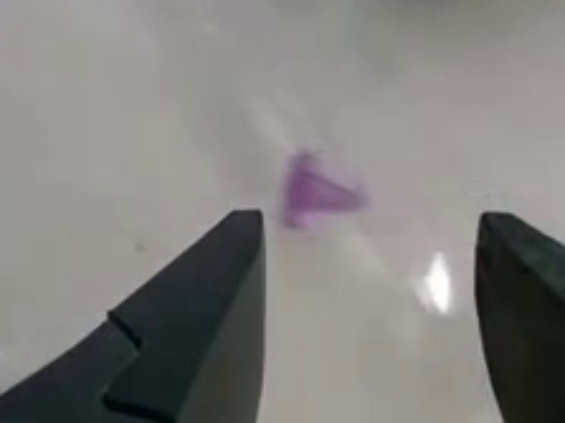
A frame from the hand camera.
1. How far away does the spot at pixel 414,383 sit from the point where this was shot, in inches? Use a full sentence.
The estimated depth of the spot at pixel 414,383 from the camera is 9.1 in.
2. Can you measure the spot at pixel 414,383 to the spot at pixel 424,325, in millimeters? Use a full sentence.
The real-world distance between the spot at pixel 414,383 and the spot at pixel 424,325 is approximately 16 mm.
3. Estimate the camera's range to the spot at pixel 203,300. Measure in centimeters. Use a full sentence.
From where the picture was taken, the spot at pixel 203,300 is about 8.1 cm away.
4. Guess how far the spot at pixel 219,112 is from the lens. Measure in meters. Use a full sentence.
From the lens, the spot at pixel 219,112 is about 0.259 m away.
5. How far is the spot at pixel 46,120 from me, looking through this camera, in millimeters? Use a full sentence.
The camera sees the spot at pixel 46,120 at a depth of 282 mm.
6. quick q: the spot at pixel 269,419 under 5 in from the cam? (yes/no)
no
